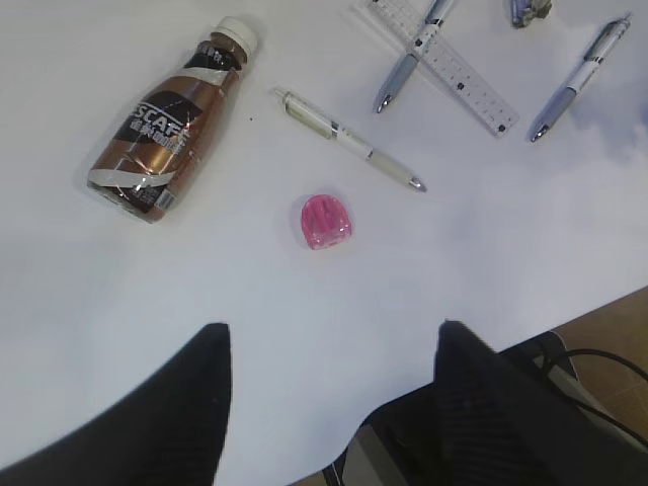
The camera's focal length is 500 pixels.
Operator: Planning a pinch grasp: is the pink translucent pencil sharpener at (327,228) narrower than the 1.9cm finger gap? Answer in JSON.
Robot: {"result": false}
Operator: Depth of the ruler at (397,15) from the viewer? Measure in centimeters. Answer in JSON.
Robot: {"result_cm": 42.7}
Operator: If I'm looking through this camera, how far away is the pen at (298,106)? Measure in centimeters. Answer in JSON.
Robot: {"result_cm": 40.4}
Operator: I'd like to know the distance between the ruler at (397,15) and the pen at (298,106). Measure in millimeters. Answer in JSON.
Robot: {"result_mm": 119}
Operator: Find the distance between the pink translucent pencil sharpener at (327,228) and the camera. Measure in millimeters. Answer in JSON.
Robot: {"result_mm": 387}
